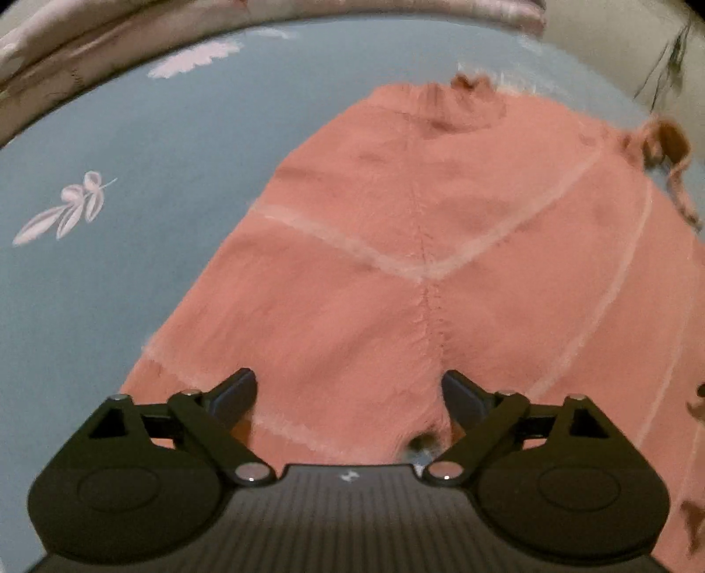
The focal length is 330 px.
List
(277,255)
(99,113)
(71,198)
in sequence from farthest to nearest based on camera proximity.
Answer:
(99,113), (71,198), (277,255)

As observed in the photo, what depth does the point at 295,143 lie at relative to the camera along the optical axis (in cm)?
25.4

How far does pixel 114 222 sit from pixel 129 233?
25mm

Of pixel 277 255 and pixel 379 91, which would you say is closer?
pixel 277 255

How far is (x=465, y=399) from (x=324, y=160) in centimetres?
18.3

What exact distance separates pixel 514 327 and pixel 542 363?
0.091ft

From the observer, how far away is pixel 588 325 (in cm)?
17.9

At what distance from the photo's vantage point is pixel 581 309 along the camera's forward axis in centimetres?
18.4

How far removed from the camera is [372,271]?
181mm

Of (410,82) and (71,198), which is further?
(410,82)

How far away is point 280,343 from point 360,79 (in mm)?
318

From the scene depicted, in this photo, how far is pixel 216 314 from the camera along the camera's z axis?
0.171 m

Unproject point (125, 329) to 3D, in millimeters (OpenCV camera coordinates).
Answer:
(-136, 19, 169)

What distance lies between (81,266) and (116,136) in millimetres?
184

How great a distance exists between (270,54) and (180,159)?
0.251 m

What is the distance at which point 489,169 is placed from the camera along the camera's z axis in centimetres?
23.4

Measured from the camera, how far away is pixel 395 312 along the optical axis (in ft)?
0.561

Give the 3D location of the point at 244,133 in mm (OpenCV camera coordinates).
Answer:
(-92, -147, 260)

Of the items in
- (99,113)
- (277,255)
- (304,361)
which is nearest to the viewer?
(304,361)

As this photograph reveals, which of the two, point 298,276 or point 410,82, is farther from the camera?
point 410,82

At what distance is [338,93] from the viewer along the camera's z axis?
300 millimetres

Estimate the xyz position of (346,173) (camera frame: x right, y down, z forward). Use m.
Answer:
(-0.001, -0.086, 0.217)

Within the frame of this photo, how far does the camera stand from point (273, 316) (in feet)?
0.556
